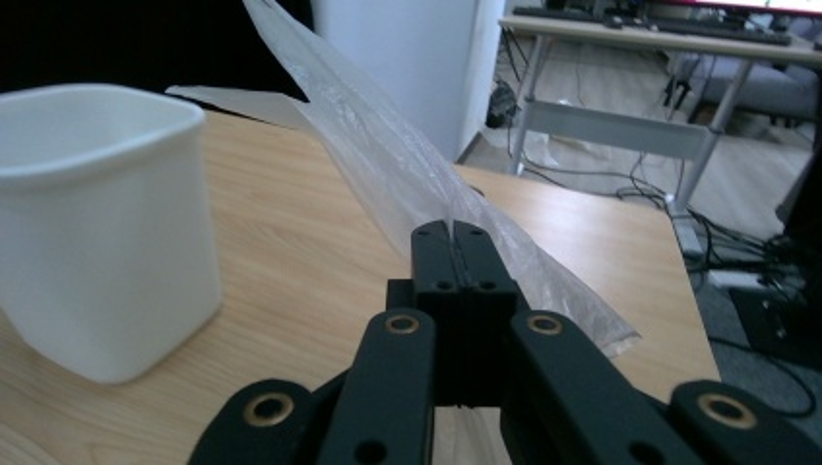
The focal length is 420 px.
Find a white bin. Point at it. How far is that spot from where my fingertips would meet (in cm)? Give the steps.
Where the fingertips would meet: pixel (443, 256), depth ≈ 11.2 cm
White bin: pixel (109, 276), depth ≈ 22.7 cm
Ahead = object depth - fingertip depth = 22.7 - 11.2 = 11.5 cm
Right of the fingertips ≈ -17.2 cm
Down from the fingertips ≈ 1.7 cm
Distance = √(ahead² + right² + down²) = √(11.5² + (-17.2)² + 1.7²) = 20.8 cm
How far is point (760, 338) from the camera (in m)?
1.240
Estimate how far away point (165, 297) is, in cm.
26.8
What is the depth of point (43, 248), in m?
0.203
